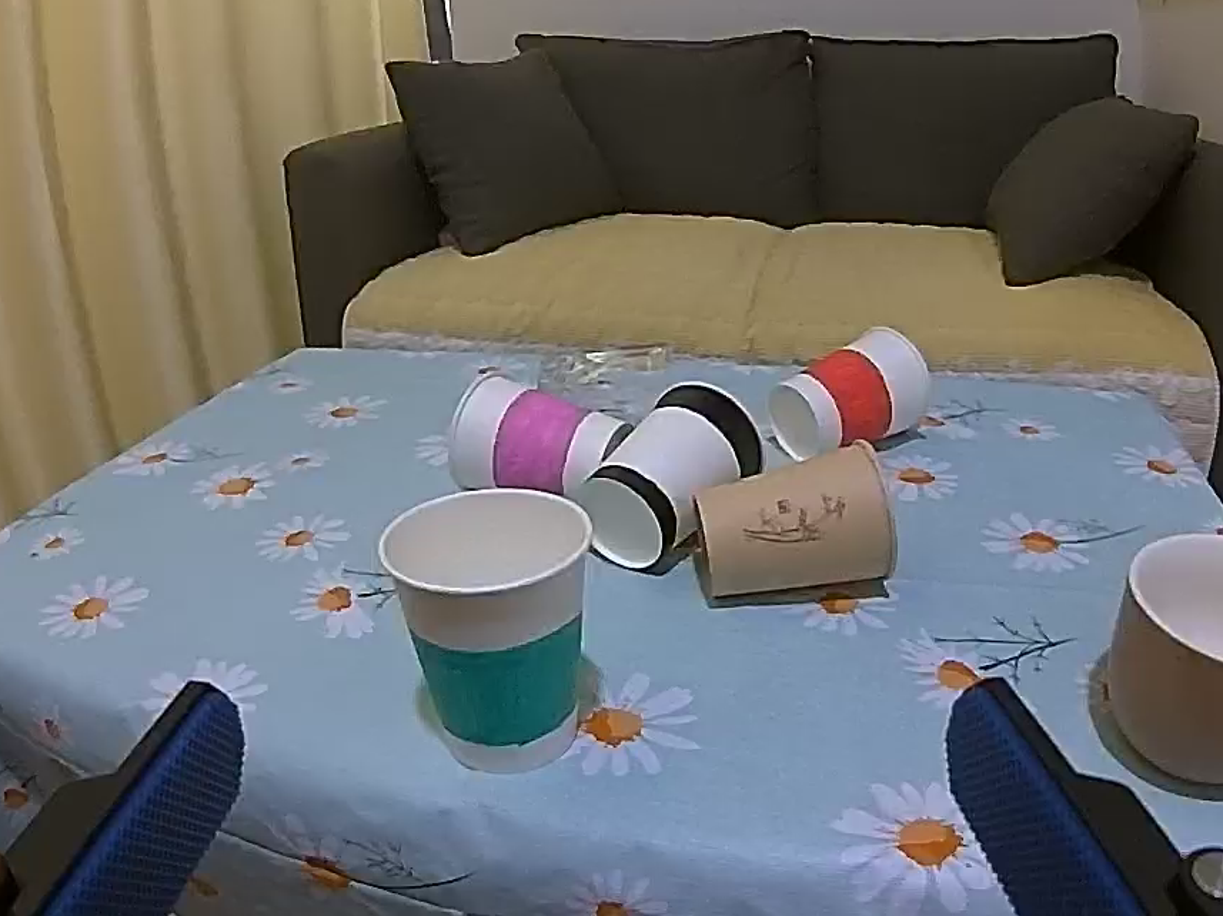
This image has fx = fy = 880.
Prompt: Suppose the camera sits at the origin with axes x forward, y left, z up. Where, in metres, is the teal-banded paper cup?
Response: (0.301, 0.037, -0.041)

